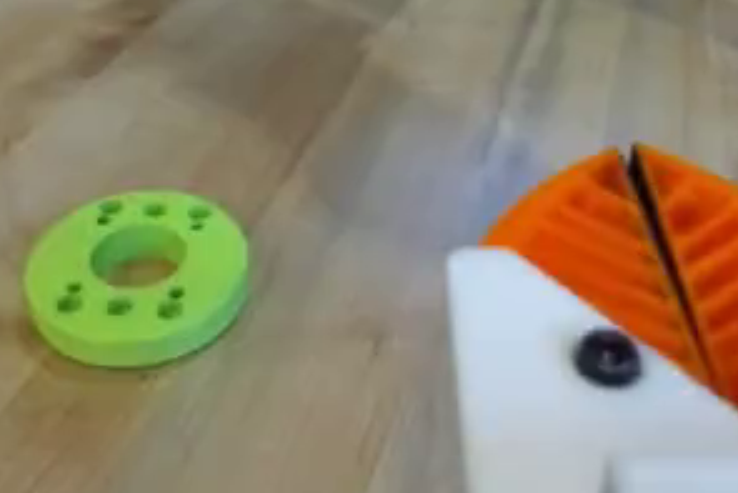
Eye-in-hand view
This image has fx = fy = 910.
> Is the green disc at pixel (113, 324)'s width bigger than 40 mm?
yes
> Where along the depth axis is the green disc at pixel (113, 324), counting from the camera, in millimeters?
345 mm
